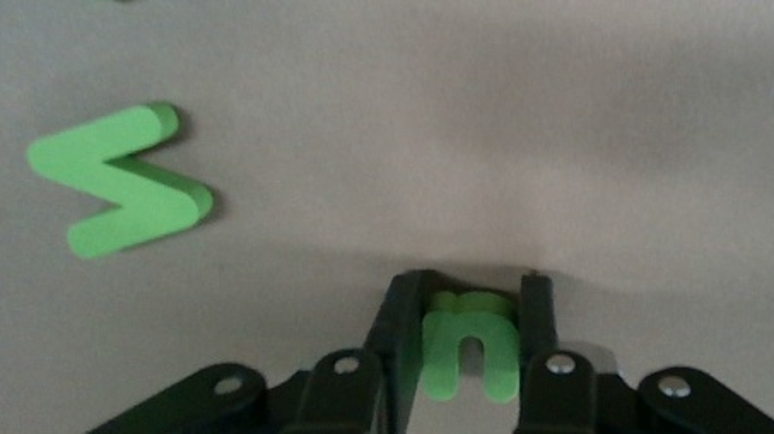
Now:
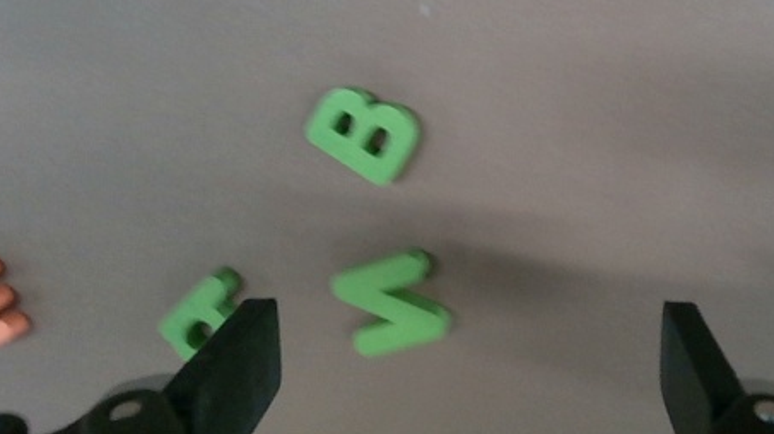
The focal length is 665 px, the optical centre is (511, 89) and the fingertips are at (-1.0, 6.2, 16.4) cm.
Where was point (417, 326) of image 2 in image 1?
[160, 212]
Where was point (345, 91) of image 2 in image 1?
out of view
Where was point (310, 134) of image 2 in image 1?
out of view
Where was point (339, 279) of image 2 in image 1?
[37, 143]
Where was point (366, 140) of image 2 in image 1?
out of view
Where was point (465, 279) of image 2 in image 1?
[234, 145]
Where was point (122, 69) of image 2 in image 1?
out of view
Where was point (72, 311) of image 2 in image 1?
out of view
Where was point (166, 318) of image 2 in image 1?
out of view
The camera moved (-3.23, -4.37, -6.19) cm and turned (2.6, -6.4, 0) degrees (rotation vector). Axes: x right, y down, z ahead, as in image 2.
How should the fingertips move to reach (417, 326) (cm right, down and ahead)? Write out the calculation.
In image 1: (160, 212)
Lens distortion: small
Corrected for the turn = (160, 212) rotated by (-2.6, 6.4, 0) degrees = (247, 236)
Shift in x = 247 - 417 = -170 px
Pixels from centre = 247 - 511 = -264 px
Depth = (focal length * move right - pixels from centre * move ahead) / shift = (665 * (-3.23) - (-264) * (-6.19)) / (-170) = (-2147.95 - 1634.16) / (-170) = -3782.11 / (-170) = 22.2 cm
Right of the camera = (x - centre x) * depth / focal length = (417 - 511) * 22.2 / 665 = -3.1 cm
Down from the camera = (y - centre y) * depth / focal length = (326 - 89) * 22.2 / 665 = 7.9 cm
From the fingertips = (right, down, depth) - fingertips = (-3.1, 7.9, 22.2) - (-1.0, 6.2, 16.4) = (-2.1, 1.7, 5.8) cm
Between the fingers? no
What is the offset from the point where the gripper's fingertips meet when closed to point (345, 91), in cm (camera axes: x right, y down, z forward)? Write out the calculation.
In image 1: out of view, so can't triangulate
Depth: about 21.0 cm
Right of the camera = (x - centre x) * depth / focal length = (345 - 511) * 21.0 / 665 = -5.2 cm
Down from the camera = (y - centre y) * depth / focal length = (91 - 89) * 21.0 / 665 = 0.1 cm
From the fingertips = (right, down, depth) - fingertips = (-5.2, 0.1, 21.0) - (-1.0, 6.2, 16.4) = (-4.2, -6.1, 4.6) cm
Between the fingers? no
